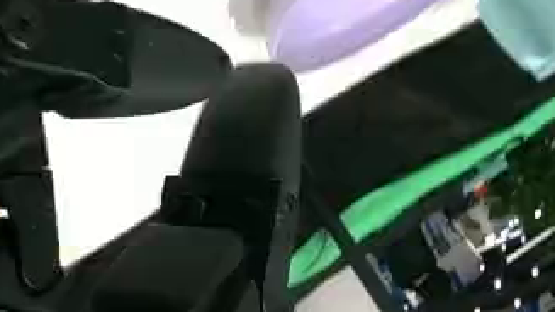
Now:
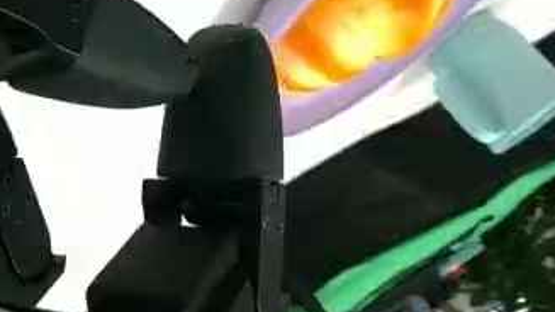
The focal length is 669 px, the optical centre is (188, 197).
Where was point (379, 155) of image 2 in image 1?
[408, 73]
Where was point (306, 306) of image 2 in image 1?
[329, 226]
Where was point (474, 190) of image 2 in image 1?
[505, 110]
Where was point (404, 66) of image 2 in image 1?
out of view
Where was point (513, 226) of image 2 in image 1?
[539, 140]
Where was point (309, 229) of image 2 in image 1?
[334, 150]
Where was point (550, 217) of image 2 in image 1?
out of view
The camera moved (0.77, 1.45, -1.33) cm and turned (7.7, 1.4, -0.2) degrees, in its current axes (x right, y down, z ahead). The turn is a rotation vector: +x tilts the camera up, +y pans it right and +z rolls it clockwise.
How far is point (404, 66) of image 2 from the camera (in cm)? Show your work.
In image 1: out of view, so can't triangulate
Depth by eye ≈ 43.6 cm
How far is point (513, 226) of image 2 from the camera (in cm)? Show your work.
In image 1: (539, 140)
Lens distortion: small
Without the rotation = (539, 140) rotated by (-7.7, -1.4, 0.2) degrees = (518, 231)
Parallax in x = 518 - 513 = 5 px, too small to triangulate
Depth by eye ≈ 414.2 cm
